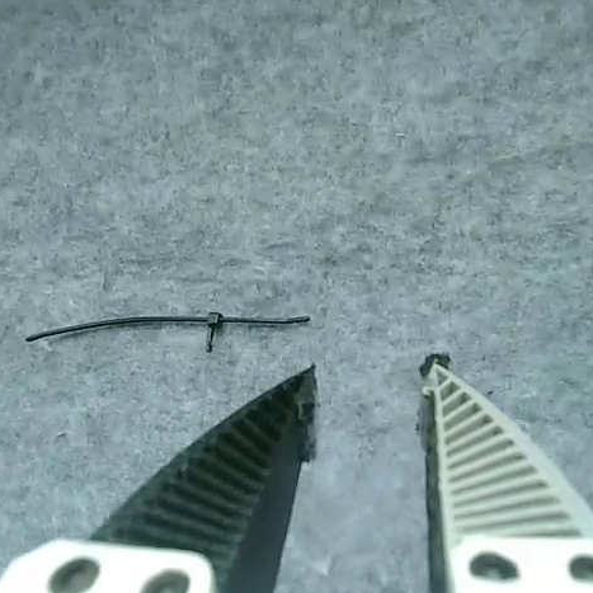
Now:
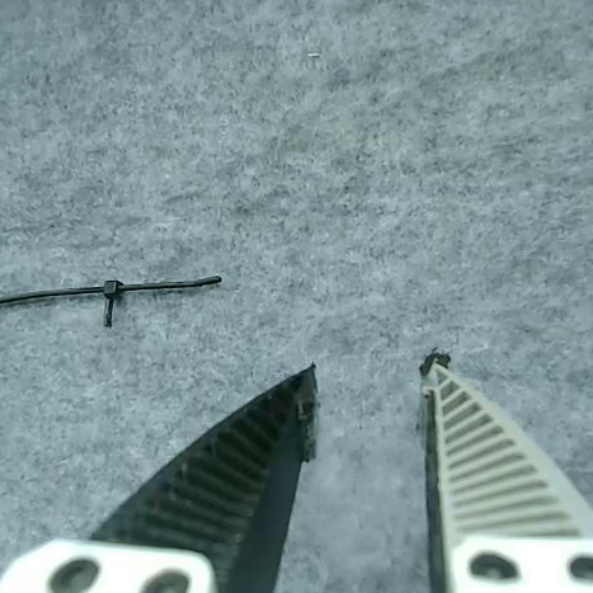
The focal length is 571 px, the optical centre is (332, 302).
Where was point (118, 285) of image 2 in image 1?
[219, 316]
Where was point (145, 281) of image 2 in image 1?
[242, 315]
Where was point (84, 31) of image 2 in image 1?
[201, 97]
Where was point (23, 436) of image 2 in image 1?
[124, 440]
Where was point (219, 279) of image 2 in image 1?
[308, 319]
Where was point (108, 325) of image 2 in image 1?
[209, 350]
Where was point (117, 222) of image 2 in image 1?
[220, 262]
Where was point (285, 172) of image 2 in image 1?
[369, 231]
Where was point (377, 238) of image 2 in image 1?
[446, 294]
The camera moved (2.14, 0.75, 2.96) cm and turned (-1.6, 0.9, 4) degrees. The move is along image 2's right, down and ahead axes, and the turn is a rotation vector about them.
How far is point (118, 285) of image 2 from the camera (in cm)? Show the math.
Same point in image 1: (219, 316)
Lens distortion: small
Corrected for the turn = (219, 316) rotated by (1.6, -0.9, -4) degrees = (210, 308)
Disparity in x = 210 - 118 = 92 px
Pixels from centre = 210 - 332 = -122 px
Depth = (focal length * move right - pixels from centre * move ahead) / disparity = (571 * 2.14 - (-122) * 2.96) / 92 = (1221.94 - (-361.12)) / 92 = 1583.06 / 92 = 17.2 cm
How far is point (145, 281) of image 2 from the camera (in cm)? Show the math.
Same point in image 1: (242, 315)
Lens distortion: small
Corrected for the turn = (242, 315) rotated by (1.6, -0.9, -4) degrees = (233, 306)
Disparity in x = 233 - 145 = 88 px
Pixels from centre = 233 - 332 = -99 px
Depth = (focal length * move right - pixels from centre * move ahead) / disparity = (571 * 2.14 - (-99) * 2.96) / 88 = (1221.94 - (-293.04)) / 88 = 1514.98 / 88 = 17.2 cm
